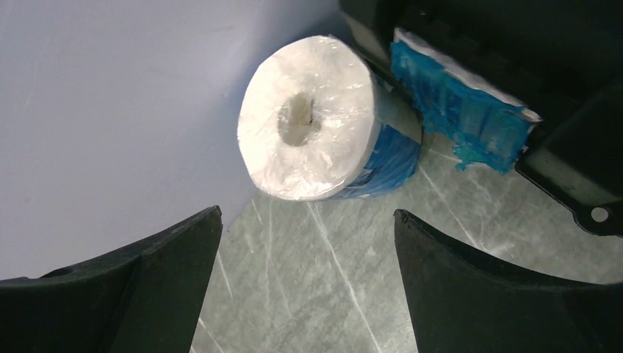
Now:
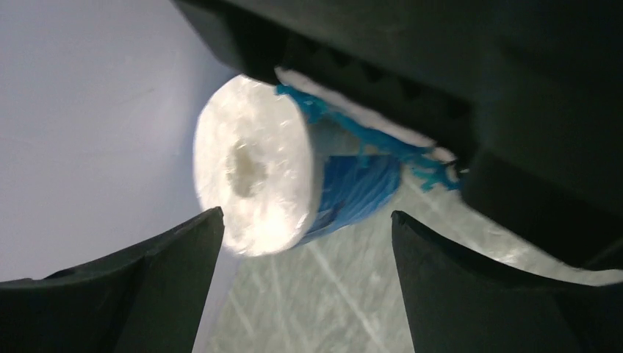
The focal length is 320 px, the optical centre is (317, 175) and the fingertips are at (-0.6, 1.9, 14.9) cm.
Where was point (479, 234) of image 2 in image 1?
[476, 227]
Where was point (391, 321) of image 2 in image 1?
[378, 293]
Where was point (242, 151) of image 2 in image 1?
[301, 104]
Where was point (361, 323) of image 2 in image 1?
[348, 292]
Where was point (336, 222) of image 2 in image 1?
[366, 186]
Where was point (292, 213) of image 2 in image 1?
[341, 165]
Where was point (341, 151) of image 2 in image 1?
[392, 123]
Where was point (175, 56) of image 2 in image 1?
[262, 4]
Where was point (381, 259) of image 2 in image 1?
[381, 236]
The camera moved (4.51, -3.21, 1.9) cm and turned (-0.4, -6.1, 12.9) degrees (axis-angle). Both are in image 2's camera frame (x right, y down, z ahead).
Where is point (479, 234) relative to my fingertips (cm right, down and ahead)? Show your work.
Match in image 1: (476, 227)
Lens distortion: small
Without the rotation = (476, 227) rotated by (0.4, 6.1, -12.9) degrees = (529, 185)
Shift in x = 529 − 479 = 50 px
Pixels from centre = 529 − 317 = 212 px
Depth = (focal length × move right − pixels from centre × move ahead) ÷ shift = (320 × 4.51 − 212 × 1.9) ÷ 50 = (1443.2 − 402.8) ÷ 50 = 1040.4 ÷ 50 = 20.8 cm
Right of the camera = (x − centre x) × depth ÷ focal length = (479 − 317) × 20.8 ÷ 320 = 10.5 cm
Down from the camera = (y − centre y) × depth ÷ focal length = (234 − 175) × 20.8 ÷ 320 = 3.8 cm
From the fingertips = (right, down, depth) − fingertips = (10.5, 3.8, 20.8) − (-0.6, 1.9, 14.9) = (11.1, 1.9, 5.9) cm
Would the fingertips close on that exact spot? no
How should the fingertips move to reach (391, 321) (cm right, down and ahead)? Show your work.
Match in image 1: (378, 293)
Lens distortion: small
Without the rotation = (378, 293) rotated by (0.4, 6.1, -12.9) degrees = (439, 273)
Shift in x = 439 − 391 = 48 px
Pixels from centre = 439 − 317 = 122 px
Depth = (focal length × move right − pixels from centre × move ahead) ÷ shift = (320 × 4.51 − 122 × 1.9) ÷ 48 = (1443.2 − 231.8) ÷ 48 = 1211.4 ÷ 48 = 25.2 cm
Right of the camera = (x − centre x) × depth ÷ focal length = (391 − 317) × 25.2 ÷ 320 = 5.8 cm
Down from the camera = (y − centre y) × depth ÷ focal length = (321 − 175) × 25.2 ÷ 320 = 11.5 cm
From the fingertips = (right, down, depth) − fingertips = (5.8, 11.5, 25.2) − (-0.6, 1.9, 14.9) = (6.4, 9.6, 10.3) cm
Would the fingertips close on that exact spot? no
